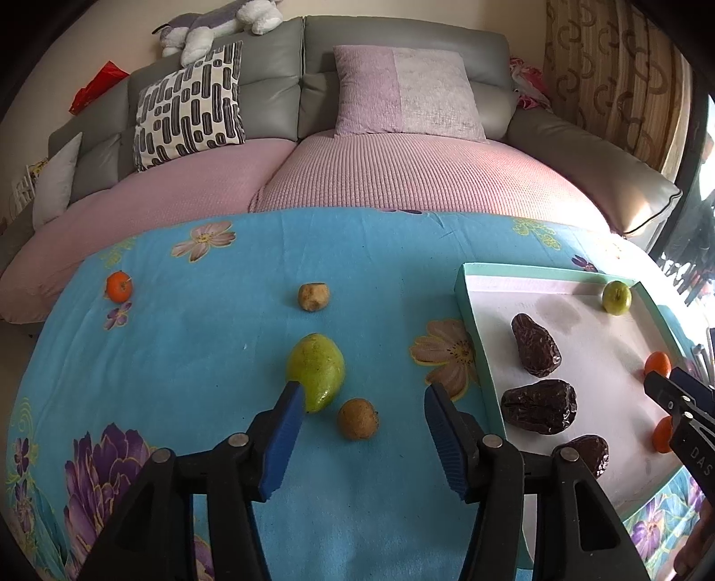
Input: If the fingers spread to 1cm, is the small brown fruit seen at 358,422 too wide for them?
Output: Yes
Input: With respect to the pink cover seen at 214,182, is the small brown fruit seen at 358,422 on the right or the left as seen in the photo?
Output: right
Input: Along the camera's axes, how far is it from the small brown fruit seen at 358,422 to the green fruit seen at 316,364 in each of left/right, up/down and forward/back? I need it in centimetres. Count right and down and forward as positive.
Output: (-2.5, -3.1, 1.5)
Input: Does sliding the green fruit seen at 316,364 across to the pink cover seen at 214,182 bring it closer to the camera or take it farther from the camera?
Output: farther
